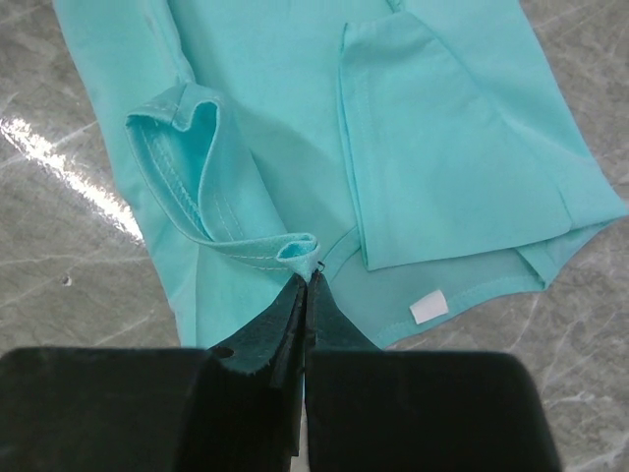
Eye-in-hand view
The photo places the small white label at a depth of 26.9 centimetres.
In reality, the small white label is 1.6 centimetres wide.
The longest measurement of the small white label is around 2.6 centimetres.
